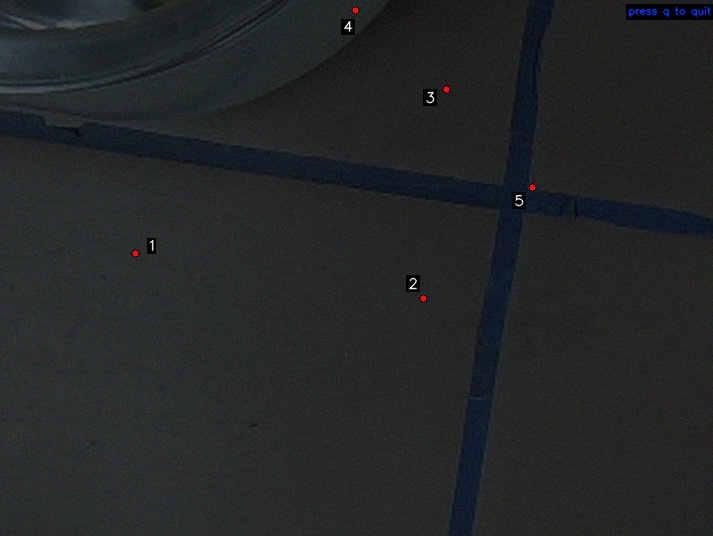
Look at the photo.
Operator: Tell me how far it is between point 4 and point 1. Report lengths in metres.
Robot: 0.14 meters
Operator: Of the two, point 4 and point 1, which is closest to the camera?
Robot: point 4
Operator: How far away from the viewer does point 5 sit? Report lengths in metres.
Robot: 0.42 meters
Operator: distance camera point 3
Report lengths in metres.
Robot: 0.42 meters
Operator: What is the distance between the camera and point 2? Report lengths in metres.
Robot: 0.43 meters
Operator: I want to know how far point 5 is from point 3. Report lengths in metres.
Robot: 0.05 meters
